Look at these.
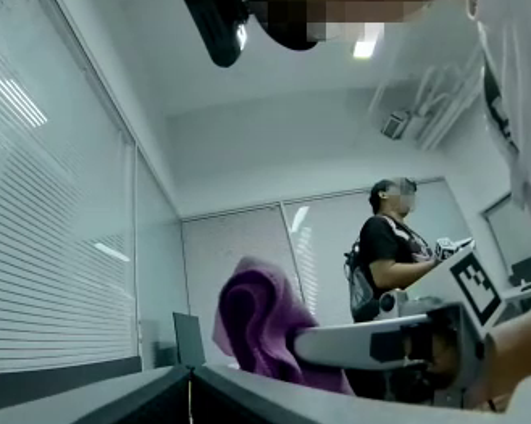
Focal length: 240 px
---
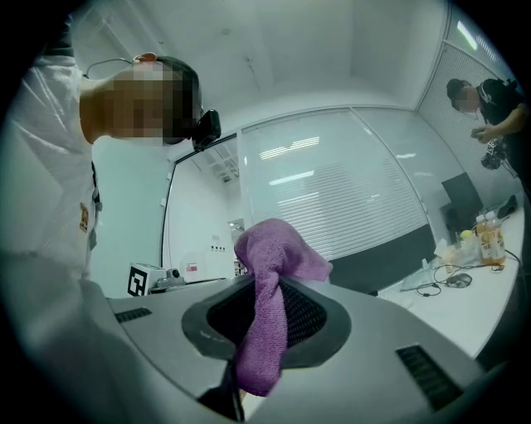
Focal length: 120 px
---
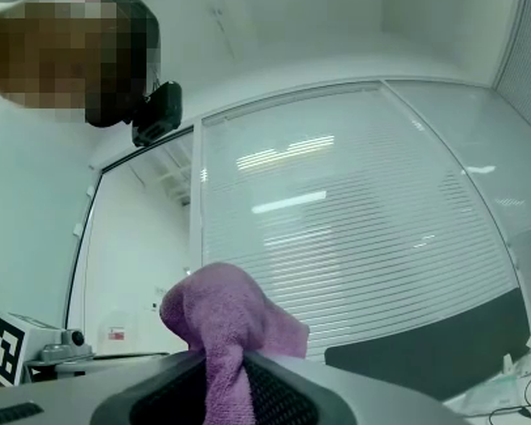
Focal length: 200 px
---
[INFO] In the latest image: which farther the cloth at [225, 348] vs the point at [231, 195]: point at [231, 195]
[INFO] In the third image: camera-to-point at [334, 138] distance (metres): 0.99
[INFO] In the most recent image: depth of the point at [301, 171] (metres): 0.90
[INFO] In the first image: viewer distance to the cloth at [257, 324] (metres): 0.14
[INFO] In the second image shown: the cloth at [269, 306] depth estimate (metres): 0.09
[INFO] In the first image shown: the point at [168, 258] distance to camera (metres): 1.81
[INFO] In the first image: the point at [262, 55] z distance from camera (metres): 2.49
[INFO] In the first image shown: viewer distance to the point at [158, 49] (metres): 2.06
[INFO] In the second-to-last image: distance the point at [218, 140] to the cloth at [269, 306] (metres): 1.52
